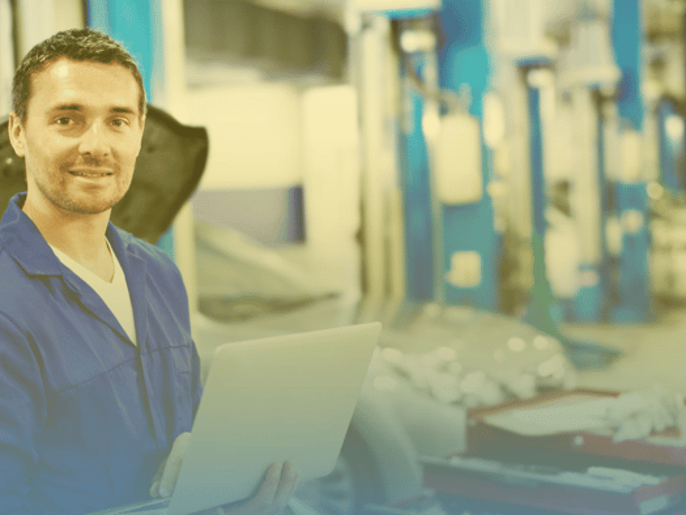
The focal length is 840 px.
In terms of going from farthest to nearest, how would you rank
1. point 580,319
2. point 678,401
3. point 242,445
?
point 580,319 → point 678,401 → point 242,445

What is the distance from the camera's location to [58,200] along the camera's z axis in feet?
4.35

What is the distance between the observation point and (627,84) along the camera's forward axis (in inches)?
277

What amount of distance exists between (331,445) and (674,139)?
12.9 meters

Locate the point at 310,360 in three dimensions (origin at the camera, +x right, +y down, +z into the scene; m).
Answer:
(-0.05, 0.16, 1.28)

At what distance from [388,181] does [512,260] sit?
1.02 meters

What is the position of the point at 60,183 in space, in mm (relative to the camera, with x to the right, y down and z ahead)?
(-437, -114, 1314)

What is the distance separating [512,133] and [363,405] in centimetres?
359

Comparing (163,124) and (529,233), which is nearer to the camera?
(163,124)

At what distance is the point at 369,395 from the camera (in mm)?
2356

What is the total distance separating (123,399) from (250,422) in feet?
0.74

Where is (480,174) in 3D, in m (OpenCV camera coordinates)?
(0.83, -0.50, 5.08)

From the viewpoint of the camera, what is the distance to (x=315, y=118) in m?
4.51

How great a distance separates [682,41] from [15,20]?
1193 cm

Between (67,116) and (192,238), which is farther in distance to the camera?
(192,238)

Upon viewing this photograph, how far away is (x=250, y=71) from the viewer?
3.67 metres

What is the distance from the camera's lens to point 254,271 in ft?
10.0

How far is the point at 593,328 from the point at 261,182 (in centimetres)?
373

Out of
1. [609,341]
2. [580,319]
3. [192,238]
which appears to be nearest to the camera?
[192,238]

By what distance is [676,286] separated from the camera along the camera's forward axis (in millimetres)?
9613

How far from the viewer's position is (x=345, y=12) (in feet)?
15.3

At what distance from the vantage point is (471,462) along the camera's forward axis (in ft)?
5.26

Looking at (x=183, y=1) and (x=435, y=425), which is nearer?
(x=435, y=425)
